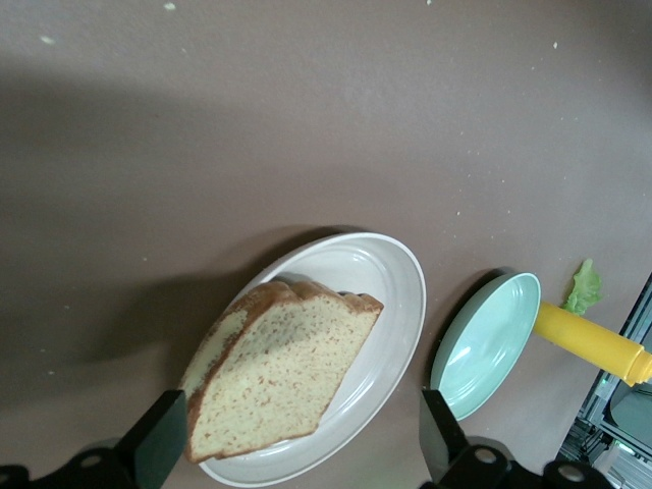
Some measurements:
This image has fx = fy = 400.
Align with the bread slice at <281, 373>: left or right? Left
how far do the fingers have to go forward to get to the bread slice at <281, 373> About 7.1 centimetres
